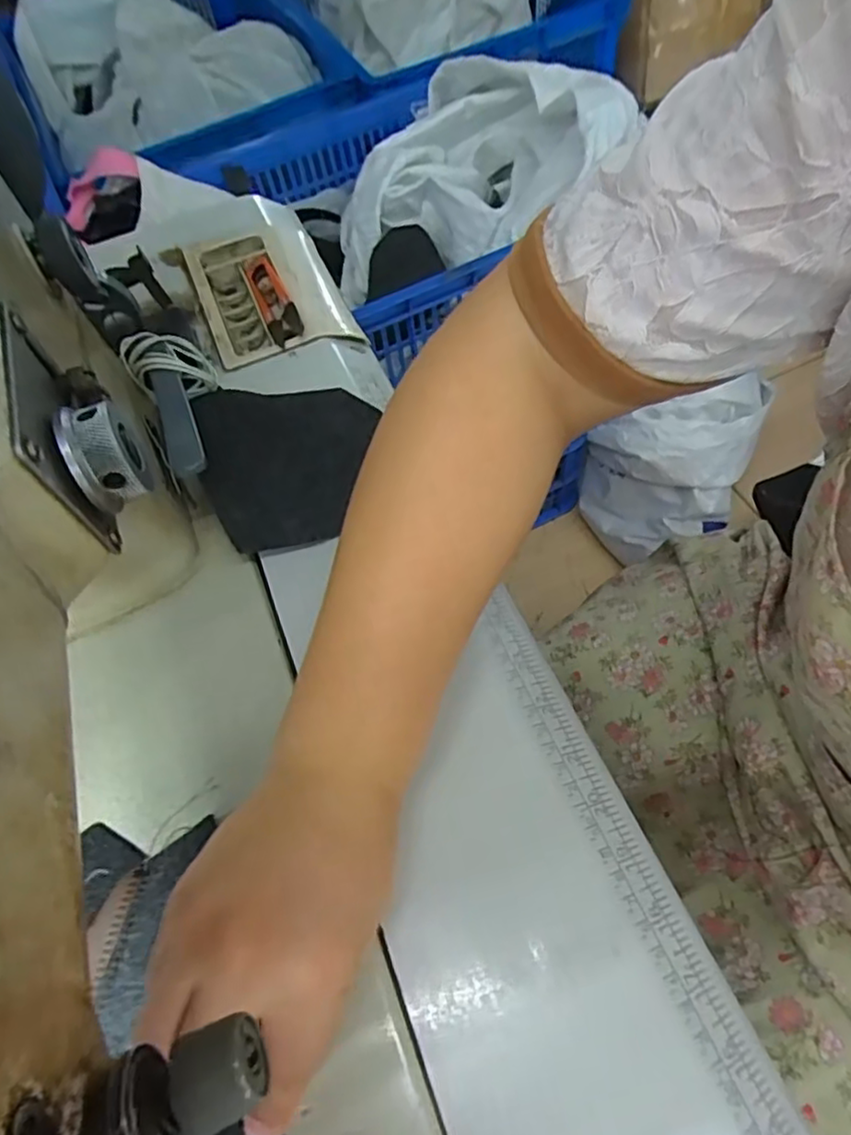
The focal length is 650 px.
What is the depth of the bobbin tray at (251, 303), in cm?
50.0
